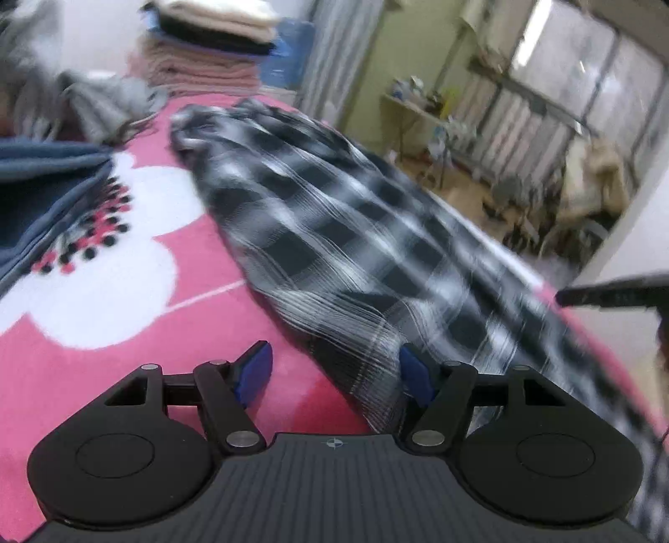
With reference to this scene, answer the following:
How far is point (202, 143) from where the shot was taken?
0.238 m

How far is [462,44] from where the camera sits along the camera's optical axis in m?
1.698

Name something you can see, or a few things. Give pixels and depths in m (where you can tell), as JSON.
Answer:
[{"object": "black-and-white plaid garment", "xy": [335, 233], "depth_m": 0.226}, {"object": "folded blue garment", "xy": [50, 183]}, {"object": "pink bed cover", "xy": [259, 326], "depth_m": 0.167}]

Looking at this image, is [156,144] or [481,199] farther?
[481,199]

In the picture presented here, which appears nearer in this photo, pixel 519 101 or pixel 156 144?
pixel 156 144

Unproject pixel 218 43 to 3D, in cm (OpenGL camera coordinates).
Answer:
(-19.2, 38.2, -37.6)

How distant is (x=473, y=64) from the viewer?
219.0 cm

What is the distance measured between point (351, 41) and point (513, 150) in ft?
6.133

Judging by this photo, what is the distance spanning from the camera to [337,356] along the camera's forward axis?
0.154 meters

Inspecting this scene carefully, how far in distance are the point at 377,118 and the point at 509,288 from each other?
1833mm

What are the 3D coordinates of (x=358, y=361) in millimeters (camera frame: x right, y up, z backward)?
(11, -41, -149)

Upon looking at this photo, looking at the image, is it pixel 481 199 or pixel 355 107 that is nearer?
pixel 355 107

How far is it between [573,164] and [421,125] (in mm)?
1282

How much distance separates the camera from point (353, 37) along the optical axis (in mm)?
1164

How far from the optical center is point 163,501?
0.039m

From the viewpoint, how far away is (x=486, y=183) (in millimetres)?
2564

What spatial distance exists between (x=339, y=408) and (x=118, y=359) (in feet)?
0.373

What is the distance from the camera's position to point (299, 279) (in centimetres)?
18.0
